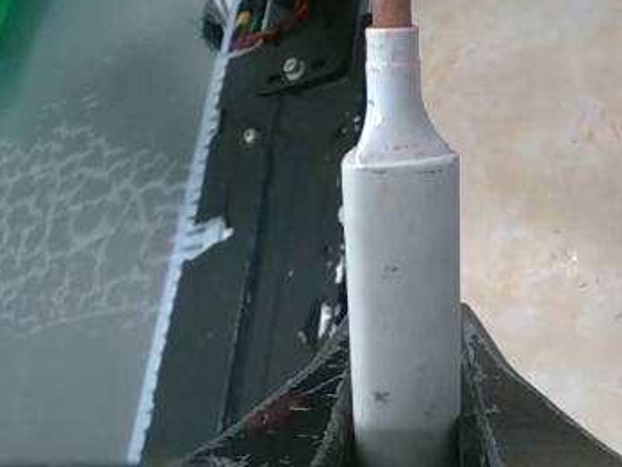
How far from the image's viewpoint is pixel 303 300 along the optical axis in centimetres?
41.2

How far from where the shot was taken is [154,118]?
1.857 ft

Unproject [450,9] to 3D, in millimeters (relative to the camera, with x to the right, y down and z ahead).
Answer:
(83, -133, 447)

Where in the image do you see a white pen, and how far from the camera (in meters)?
[400, 230], 0.087 meters

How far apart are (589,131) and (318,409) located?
300mm

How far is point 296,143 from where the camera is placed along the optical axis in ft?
1.535

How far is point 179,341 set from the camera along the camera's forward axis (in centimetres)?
45.0

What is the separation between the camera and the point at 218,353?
1.405 feet

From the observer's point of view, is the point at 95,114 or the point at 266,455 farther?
the point at 95,114

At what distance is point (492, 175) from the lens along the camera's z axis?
0.377 meters

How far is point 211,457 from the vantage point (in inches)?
3.15

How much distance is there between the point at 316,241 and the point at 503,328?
12.7cm

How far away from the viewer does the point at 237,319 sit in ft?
1.407

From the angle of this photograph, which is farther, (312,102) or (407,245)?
(312,102)

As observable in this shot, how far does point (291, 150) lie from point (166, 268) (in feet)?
0.340

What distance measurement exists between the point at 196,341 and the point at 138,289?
2.73 inches

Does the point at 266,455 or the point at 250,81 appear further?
the point at 250,81

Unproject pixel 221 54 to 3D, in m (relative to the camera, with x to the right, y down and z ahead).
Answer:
(-0.060, -0.125, 0.553)
